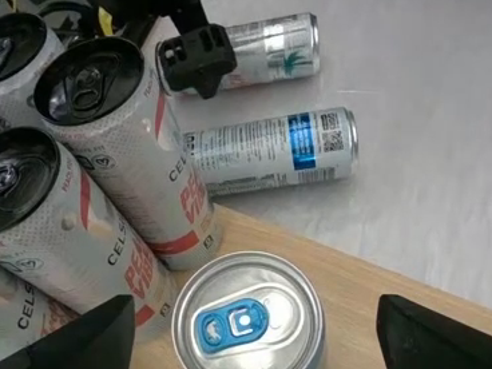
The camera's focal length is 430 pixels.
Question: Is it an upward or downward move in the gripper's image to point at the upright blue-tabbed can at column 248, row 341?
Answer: Down

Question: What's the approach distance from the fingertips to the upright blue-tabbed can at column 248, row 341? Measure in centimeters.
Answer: Approximately 2.6 cm

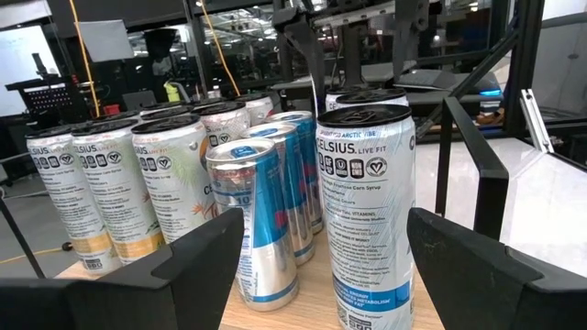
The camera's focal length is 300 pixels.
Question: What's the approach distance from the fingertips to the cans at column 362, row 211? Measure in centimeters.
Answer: Approximately 5.3 cm

